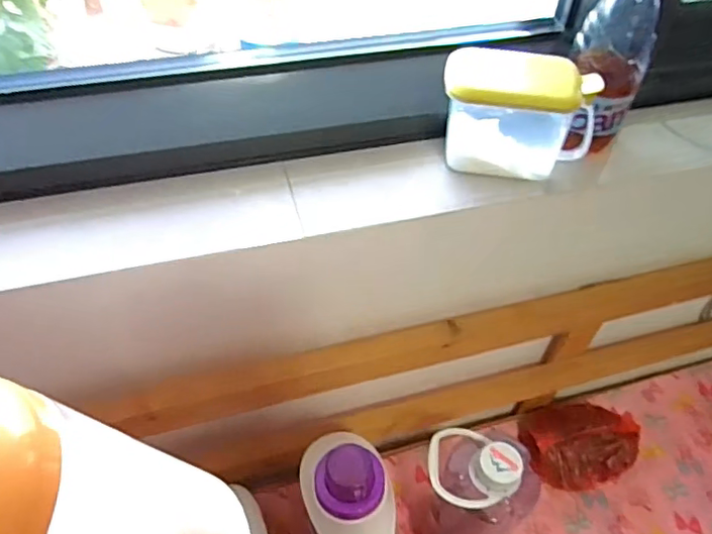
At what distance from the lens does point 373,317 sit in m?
0.610

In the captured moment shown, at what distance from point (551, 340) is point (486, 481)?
253 mm

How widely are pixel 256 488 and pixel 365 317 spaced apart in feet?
1.073

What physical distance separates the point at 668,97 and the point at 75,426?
0.630 m

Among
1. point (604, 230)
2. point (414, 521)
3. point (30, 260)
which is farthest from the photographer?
point (414, 521)

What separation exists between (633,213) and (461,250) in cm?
16.9

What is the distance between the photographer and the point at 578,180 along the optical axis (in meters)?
0.531

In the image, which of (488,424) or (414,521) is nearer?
(414,521)

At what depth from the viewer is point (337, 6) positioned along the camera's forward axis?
2330 mm

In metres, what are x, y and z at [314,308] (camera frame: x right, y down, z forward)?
(-0.043, 0.043, 0.601)

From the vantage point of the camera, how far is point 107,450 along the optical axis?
24.3 centimetres

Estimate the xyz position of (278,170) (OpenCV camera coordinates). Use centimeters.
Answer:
(-6.9, -8.6, 52.2)

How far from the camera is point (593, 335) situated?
2.313 ft

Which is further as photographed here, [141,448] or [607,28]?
[607,28]

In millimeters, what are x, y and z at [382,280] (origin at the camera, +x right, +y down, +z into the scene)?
(27, 14, 602)

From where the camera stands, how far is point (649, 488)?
787mm

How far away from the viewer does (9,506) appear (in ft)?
0.568

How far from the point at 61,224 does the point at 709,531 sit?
33.17 inches

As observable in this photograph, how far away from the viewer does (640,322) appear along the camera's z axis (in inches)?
28.60

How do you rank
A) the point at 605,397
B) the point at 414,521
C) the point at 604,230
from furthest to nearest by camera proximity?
the point at 605,397, the point at 414,521, the point at 604,230

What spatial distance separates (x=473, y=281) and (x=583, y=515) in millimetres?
402

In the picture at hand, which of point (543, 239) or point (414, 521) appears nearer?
point (543, 239)

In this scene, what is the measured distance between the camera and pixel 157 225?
480 millimetres
